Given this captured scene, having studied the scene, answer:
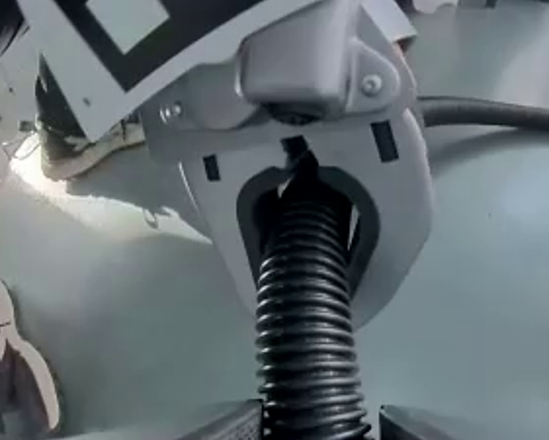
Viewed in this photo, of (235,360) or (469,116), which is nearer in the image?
(235,360)

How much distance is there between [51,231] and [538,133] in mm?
890

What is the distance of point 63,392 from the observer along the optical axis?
324 millimetres

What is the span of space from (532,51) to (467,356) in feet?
2.752

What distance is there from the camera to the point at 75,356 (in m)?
0.347

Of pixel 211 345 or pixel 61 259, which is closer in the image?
pixel 211 345

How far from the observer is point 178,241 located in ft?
1.346

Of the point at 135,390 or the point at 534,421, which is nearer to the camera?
the point at 534,421

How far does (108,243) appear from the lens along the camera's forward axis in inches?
17.11

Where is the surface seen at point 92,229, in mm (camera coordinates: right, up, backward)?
(-294, -9, -457)

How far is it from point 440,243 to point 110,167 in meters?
0.558

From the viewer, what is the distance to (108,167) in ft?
1.734

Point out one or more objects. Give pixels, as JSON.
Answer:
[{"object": "hose", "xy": [309, 362]}]

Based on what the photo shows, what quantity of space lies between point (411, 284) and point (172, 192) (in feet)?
1.197

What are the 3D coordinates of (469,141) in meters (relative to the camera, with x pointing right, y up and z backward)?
(0.316, 0.140, -0.425)

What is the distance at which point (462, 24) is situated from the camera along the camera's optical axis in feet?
2.187

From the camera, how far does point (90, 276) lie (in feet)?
1.345

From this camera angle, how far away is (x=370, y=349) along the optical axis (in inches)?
11.44
